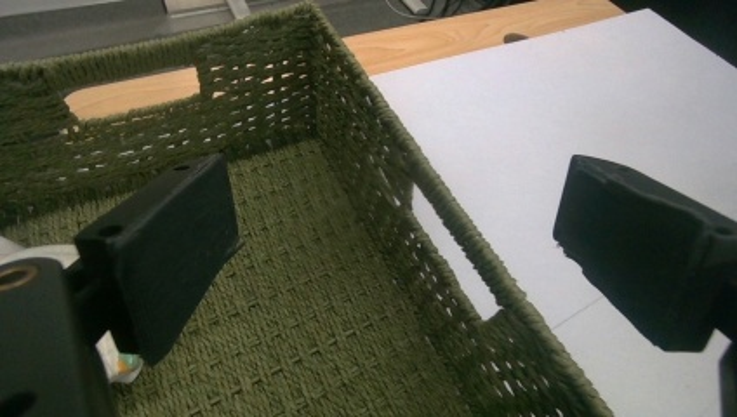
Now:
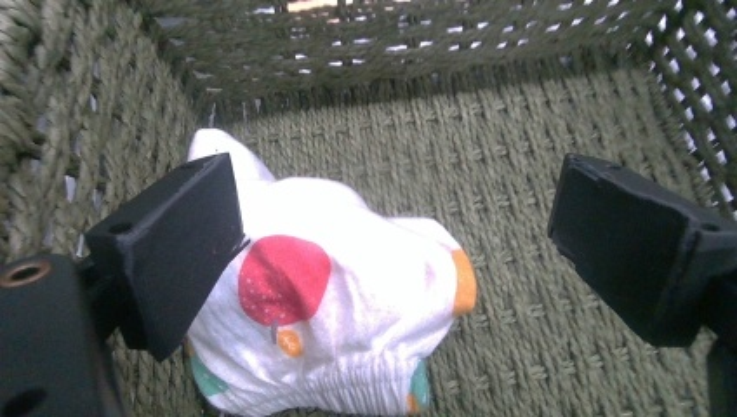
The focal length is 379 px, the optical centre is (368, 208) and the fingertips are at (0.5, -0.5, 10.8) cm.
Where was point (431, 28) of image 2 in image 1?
[145, 137]
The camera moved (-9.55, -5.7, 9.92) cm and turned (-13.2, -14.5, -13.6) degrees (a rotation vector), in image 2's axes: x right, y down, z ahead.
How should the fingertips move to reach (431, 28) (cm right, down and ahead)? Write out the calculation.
In image 1: (145, 137)
Lens distortion: small
With the camera's turn undone = (145, 137) rotated by (13.2, 14.5, 13.6) degrees = (278, 14)
Parallax in x = 278 - 431 = -153 px
Pixels from centre = 278 - 368 = -90 px
Depth = (focal length * move right - pixels from centre * move ahead) / parallax = (379 * (-9.55) - (-90) * 9.92) / (-153) = (-3619.45 - (-892.8)) / (-153) = -2726.65 / (-153) = 17.8 cm
Right of the camera = (x - centre x) * depth / focal length = (431 - 368) * 17.8 / 379 = 3.0 cm
Down from the camera = (y - centre y) * depth / focal length = (28 - 208) * 17.8 / 379 = -8.5 cm
Offset = (right, down, depth) - fingertips = (3.0, -8.5, 17.8) - (0.5, -0.5, 10.8) = (2.5, -8.0, 7.0) cm
Between the fingers? no
